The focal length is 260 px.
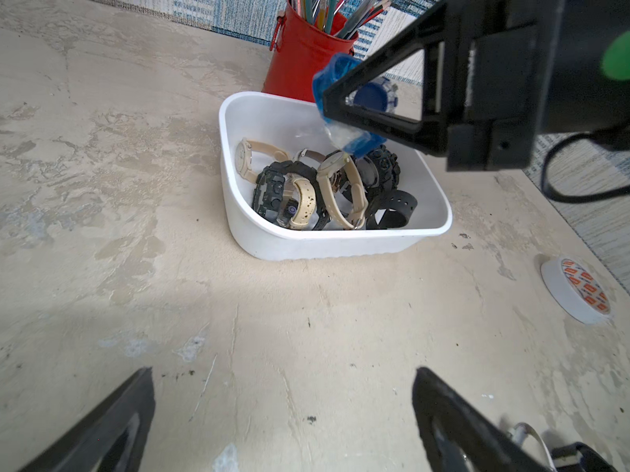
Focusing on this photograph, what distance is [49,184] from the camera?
0.187m

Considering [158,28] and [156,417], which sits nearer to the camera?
[156,417]

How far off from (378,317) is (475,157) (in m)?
0.178

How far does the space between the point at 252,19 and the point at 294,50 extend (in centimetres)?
23.8

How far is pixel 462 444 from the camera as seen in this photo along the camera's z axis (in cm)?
8.0

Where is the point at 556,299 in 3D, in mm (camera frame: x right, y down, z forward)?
(339, 84, 420)

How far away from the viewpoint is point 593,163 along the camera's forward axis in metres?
0.586

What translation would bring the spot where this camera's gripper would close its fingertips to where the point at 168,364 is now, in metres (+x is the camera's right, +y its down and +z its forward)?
(-0.088, 0.033, 0.074)

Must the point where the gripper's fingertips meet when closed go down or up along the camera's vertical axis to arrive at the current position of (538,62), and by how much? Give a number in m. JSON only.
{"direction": "up", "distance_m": 0.105}

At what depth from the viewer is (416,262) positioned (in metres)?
0.332

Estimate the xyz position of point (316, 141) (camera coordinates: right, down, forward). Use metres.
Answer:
(-0.001, -0.109, 0.324)

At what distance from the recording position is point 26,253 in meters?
0.161

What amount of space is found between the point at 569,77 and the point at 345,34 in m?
0.252

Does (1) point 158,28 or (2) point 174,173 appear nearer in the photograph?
(2) point 174,173

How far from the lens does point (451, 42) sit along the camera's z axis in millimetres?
119

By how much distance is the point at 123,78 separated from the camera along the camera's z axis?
0.276 meters

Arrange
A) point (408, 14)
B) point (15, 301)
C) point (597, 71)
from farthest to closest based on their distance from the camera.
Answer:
point (408, 14) > point (15, 301) > point (597, 71)

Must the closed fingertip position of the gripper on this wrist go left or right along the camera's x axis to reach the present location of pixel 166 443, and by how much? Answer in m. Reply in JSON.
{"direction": "left", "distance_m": 0.078}

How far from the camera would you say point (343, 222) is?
25.3 cm

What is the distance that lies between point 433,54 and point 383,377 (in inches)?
8.70

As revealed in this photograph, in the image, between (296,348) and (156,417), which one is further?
(296,348)

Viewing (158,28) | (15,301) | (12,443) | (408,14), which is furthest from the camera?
(408,14)

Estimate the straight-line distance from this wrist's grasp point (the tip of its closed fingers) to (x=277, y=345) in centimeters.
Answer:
11.9

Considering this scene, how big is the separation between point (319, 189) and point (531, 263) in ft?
1.259

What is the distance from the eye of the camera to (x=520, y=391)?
0.988 feet

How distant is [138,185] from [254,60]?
0.997 ft

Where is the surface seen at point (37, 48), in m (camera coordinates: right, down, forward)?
(-0.297, -0.188, 0.245)
